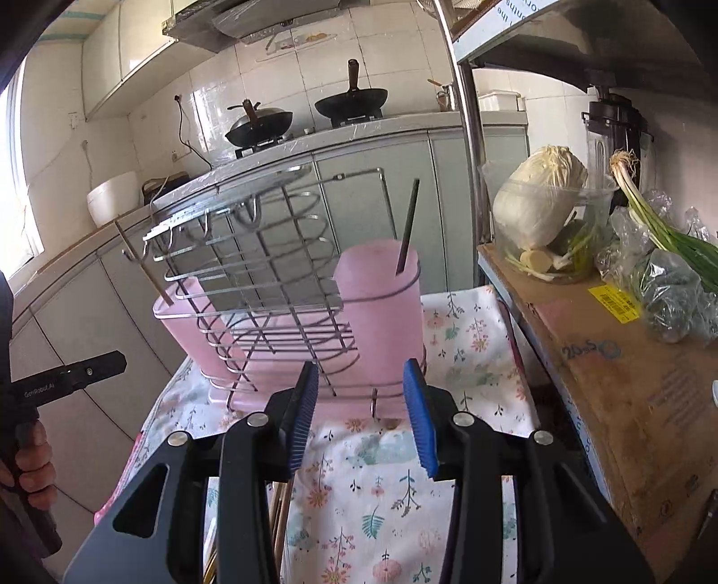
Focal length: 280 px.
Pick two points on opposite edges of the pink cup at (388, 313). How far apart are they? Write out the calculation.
Actual size: about 5.2 cm
Endpoints: (350, 324), (420, 304)
Size in pixels = sqrt((420 - 350)^2 + (324 - 304)^2) = 73 px
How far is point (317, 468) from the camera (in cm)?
22.9
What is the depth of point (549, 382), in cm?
27.3
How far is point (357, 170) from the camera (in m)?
0.855
